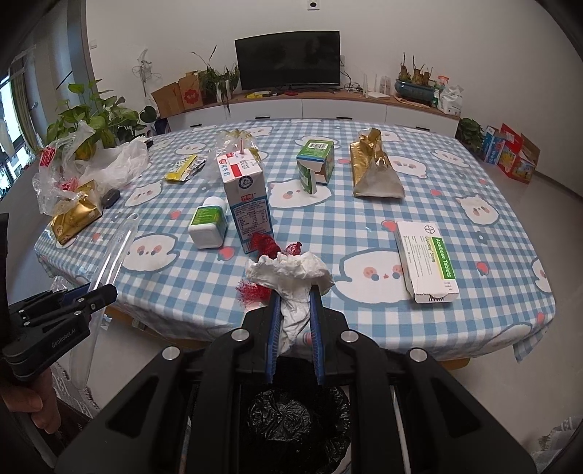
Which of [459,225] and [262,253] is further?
[459,225]

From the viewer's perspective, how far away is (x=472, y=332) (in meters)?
0.18

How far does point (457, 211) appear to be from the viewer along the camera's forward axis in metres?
0.31

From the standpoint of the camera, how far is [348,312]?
0.720ft

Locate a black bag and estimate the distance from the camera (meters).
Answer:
(291, 416), 0.465 meters

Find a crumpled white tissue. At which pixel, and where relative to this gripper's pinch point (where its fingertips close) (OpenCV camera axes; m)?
(291, 274), offset (-0.004, -0.019, -0.022)

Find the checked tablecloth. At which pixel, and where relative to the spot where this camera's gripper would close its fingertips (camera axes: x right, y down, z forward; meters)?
(364,226), offset (0.091, -0.051, 0.171)

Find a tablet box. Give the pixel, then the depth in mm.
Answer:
(426, 265), 223 mm

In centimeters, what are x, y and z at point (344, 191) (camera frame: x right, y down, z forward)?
(7.6, -7.5, 35.5)

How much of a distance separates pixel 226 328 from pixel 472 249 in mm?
347

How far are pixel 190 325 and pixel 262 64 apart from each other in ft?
5.45

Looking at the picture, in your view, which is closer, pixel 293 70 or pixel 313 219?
pixel 313 219

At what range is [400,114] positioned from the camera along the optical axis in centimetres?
124.1

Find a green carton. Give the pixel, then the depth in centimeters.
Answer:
[316,164], 34.2 centimeters

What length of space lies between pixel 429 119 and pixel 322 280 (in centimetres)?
165.2

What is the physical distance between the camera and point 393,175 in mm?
295

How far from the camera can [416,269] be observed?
0.726ft

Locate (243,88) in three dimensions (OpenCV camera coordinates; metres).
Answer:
(-0.399, -1.115, 1.377)

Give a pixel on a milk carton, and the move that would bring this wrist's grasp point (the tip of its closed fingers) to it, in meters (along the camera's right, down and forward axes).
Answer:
[246, 197], offset (-0.054, -0.078, 0.095)

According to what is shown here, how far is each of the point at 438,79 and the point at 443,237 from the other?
65.78 inches

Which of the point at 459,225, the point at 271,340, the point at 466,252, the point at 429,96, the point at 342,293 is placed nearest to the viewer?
the point at 271,340

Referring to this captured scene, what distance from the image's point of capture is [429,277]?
212 millimetres

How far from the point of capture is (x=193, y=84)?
48.15 inches
